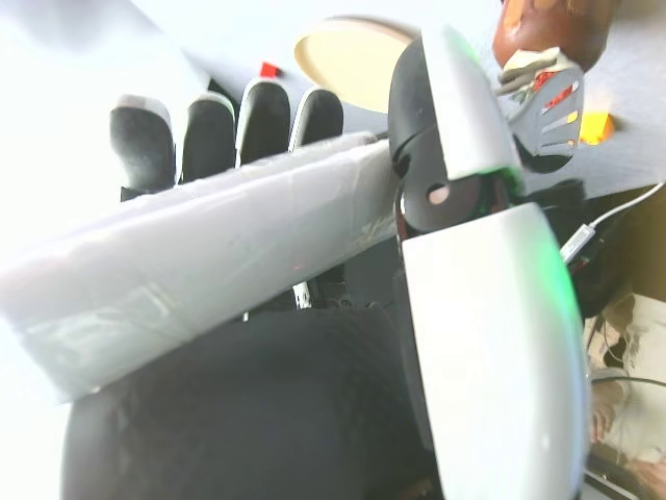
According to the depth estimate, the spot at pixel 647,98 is 9.4 inches from the camera.
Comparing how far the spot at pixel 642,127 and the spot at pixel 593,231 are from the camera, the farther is the spot at pixel 593,231.
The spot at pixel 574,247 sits 15.0 inches from the camera.
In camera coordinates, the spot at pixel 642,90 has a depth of 9.2 inches.
